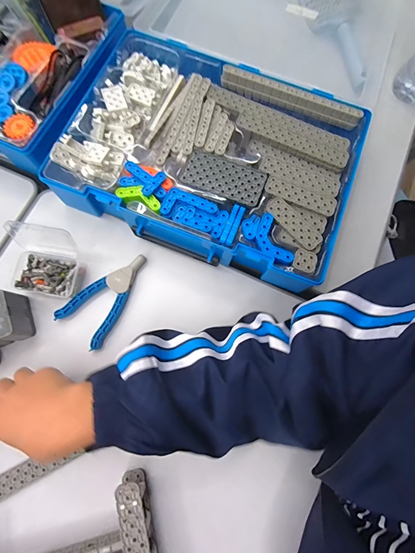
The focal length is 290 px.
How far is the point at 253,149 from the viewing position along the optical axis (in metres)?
0.39

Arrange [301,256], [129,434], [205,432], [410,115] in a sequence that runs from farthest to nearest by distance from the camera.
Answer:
[410,115] → [301,256] → [205,432] → [129,434]

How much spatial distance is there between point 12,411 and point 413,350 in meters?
0.32

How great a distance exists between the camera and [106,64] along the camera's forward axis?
1.323ft

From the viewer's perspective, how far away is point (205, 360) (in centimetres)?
27.4

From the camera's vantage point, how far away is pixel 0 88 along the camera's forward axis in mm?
379

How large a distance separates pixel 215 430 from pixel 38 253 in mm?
298

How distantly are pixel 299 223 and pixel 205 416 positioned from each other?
0.24 metres

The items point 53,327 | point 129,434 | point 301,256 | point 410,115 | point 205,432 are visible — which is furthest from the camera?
point 410,115

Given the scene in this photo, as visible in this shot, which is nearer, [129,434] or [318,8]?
[129,434]

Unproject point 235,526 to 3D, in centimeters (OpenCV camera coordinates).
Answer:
(3.2, 28.8, 33.3)

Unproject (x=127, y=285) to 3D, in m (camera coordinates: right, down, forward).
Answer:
(-0.103, 0.012, 0.374)

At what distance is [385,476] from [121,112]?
443 mm

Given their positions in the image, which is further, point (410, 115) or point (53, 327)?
point (410, 115)

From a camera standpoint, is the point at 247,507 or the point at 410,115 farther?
the point at 410,115

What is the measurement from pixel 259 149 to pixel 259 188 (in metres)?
0.07

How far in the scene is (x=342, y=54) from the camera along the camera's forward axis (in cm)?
48.4

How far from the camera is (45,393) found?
0.25 meters

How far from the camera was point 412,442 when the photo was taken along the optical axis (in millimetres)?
157

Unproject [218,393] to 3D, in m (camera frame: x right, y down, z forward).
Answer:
(0.010, 0.108, 0.265)

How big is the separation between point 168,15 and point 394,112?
474 mm

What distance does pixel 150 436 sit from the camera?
24.1 centimetres

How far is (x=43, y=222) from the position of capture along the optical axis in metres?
0.40
